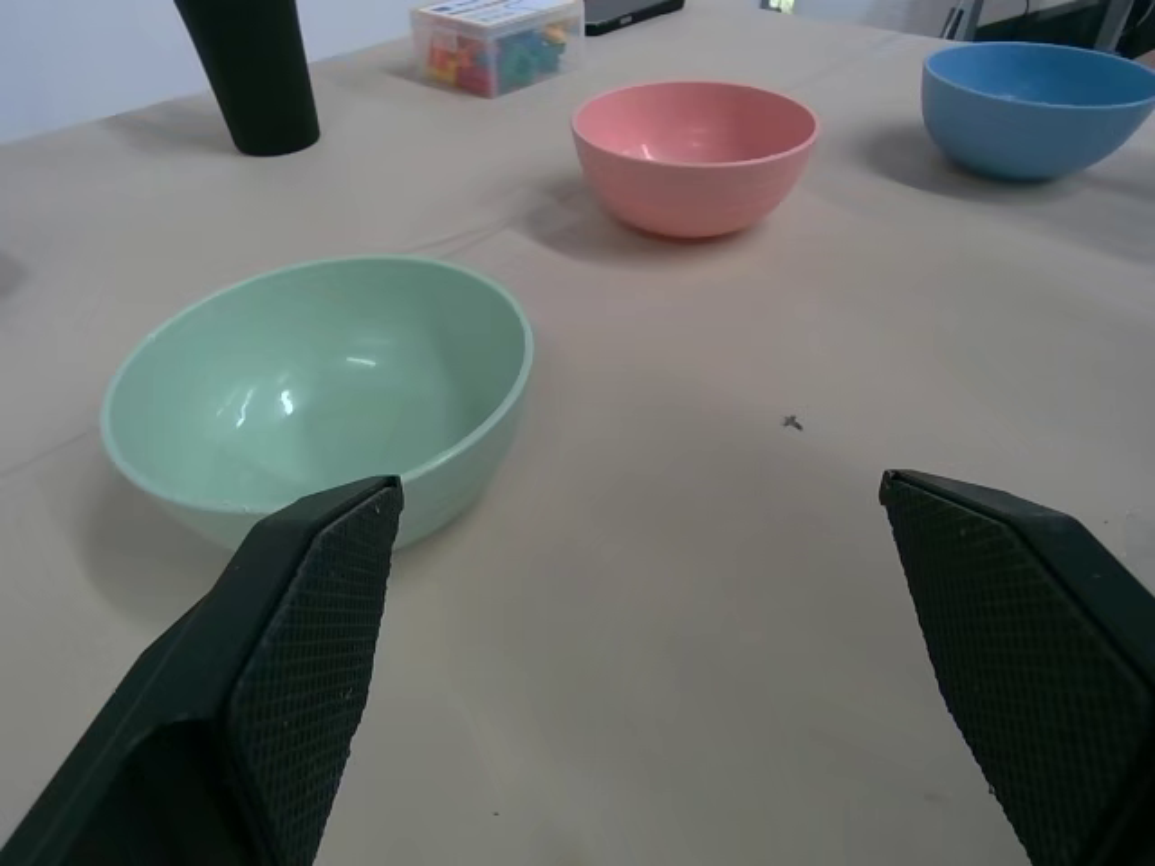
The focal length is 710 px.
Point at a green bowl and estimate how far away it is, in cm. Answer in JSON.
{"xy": [314, 377], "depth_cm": 30.3}
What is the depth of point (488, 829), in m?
0.181
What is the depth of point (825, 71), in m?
0.662
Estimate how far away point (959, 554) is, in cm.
8.3
